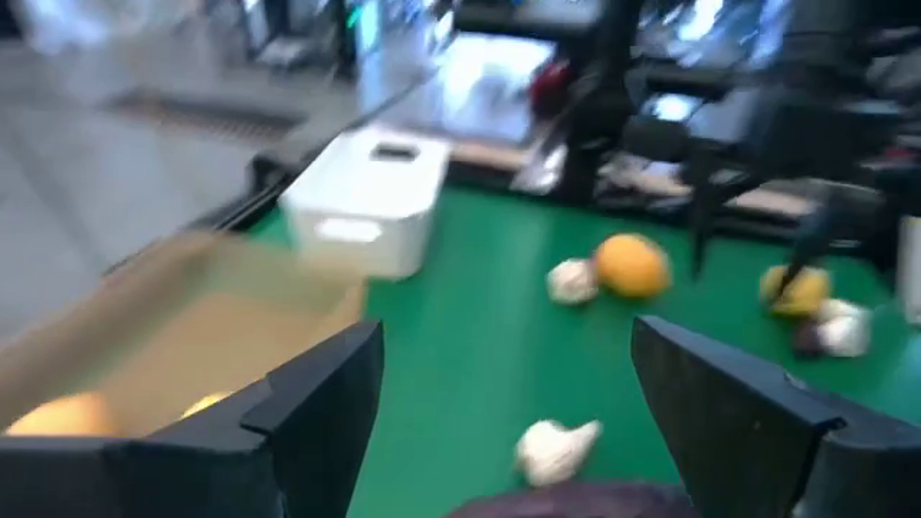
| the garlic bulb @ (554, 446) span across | 46 millimetres |
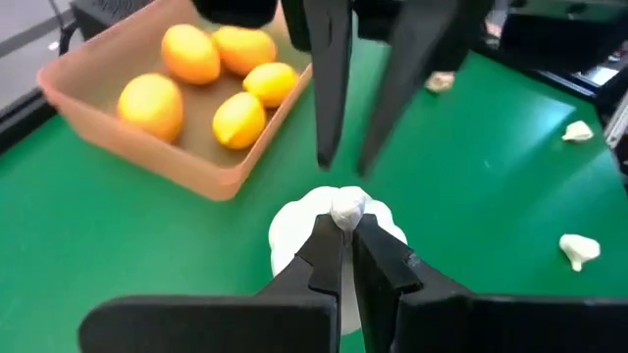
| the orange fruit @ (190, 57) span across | 61 millimetres |
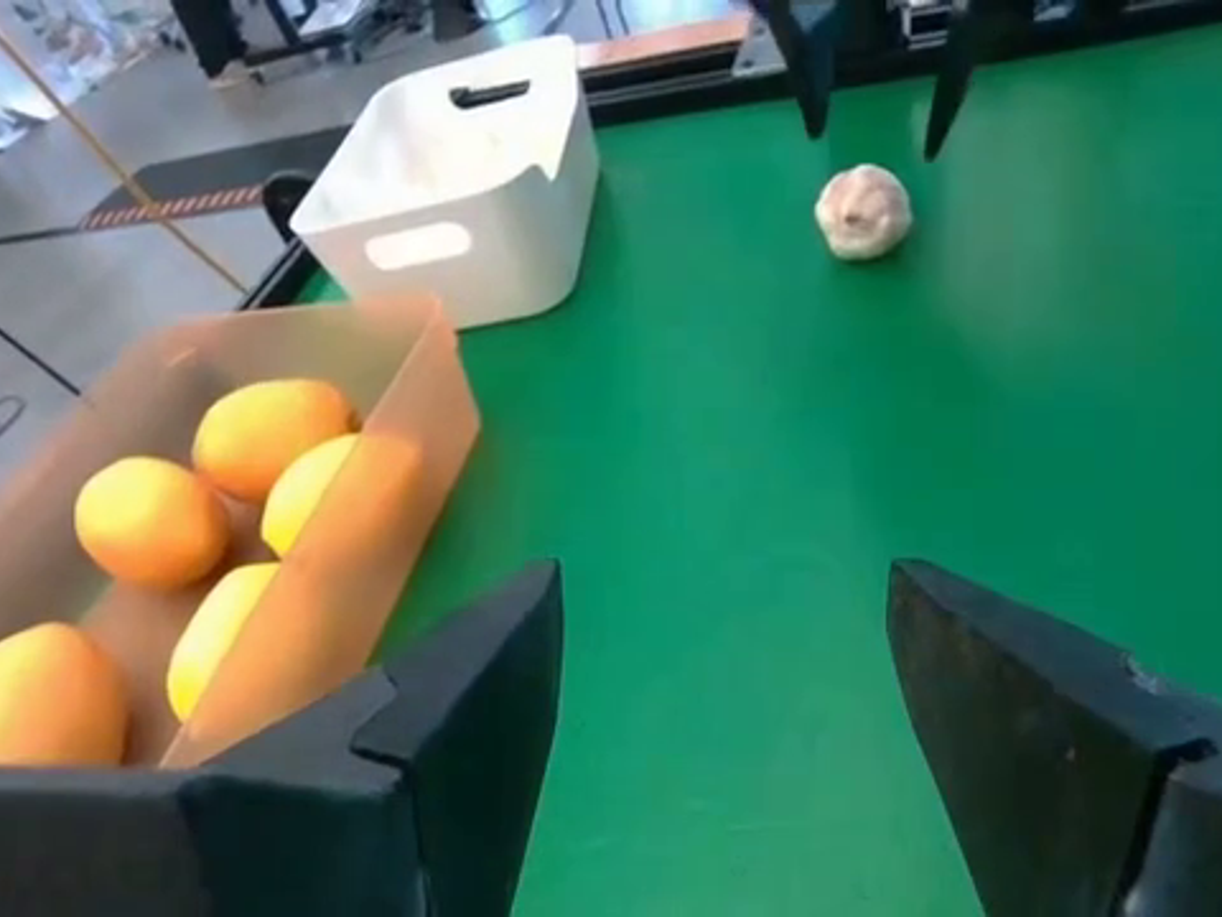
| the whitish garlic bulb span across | 42 millimetres |
